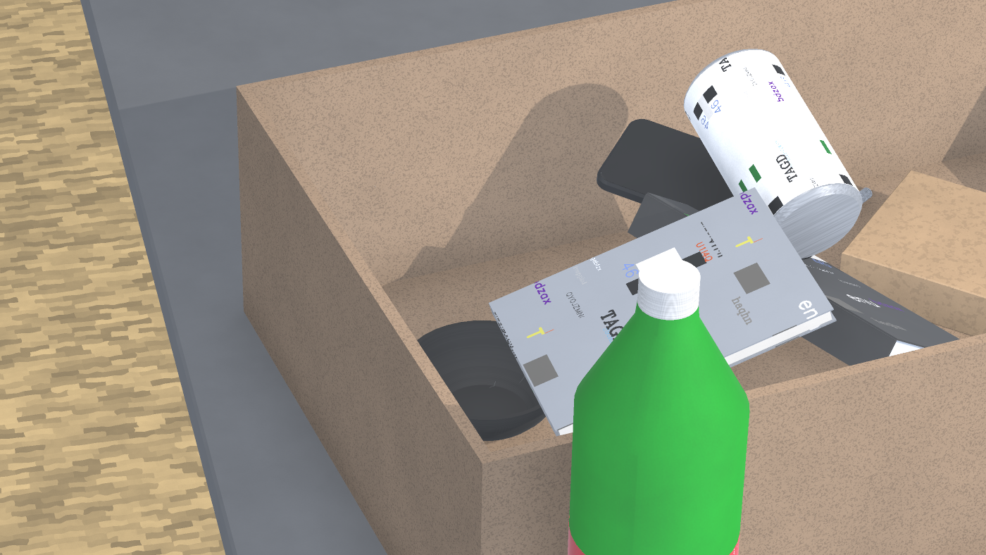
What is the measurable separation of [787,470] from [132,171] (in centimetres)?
62.9

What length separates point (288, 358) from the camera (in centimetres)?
195.8

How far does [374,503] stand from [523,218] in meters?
0.301

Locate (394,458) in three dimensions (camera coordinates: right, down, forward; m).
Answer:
(-0.056, 0.102, 1.787)

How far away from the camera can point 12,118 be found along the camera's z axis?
384.7cm

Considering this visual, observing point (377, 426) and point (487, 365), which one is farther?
point (487, 365)

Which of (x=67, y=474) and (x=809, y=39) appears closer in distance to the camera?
(x=809, y=39)

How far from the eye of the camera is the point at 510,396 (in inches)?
77.03

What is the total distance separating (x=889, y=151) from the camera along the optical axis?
2.169 metres

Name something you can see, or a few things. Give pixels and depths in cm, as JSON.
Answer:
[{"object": "book", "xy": [602, 291], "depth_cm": 184.7}]

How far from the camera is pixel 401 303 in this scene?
2042 mm

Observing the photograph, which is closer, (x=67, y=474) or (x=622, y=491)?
(x=622, y=491)

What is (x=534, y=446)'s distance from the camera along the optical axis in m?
1.651

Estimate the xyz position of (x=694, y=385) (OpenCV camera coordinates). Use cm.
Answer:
(9.8, 5.3, 154.2)

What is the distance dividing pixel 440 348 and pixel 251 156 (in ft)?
0.548

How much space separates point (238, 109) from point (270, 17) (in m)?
0.407

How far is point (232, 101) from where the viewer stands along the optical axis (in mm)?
2246

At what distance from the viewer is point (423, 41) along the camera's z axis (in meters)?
2.320
